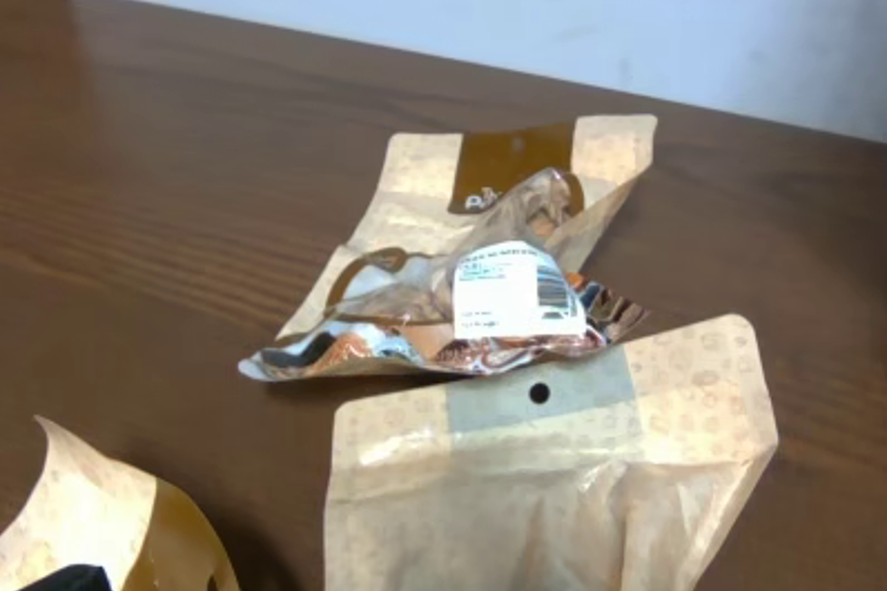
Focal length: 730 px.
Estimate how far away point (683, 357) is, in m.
0.237
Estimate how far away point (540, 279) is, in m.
0.278
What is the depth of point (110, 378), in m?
0.295
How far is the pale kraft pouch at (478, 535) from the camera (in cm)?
22.7
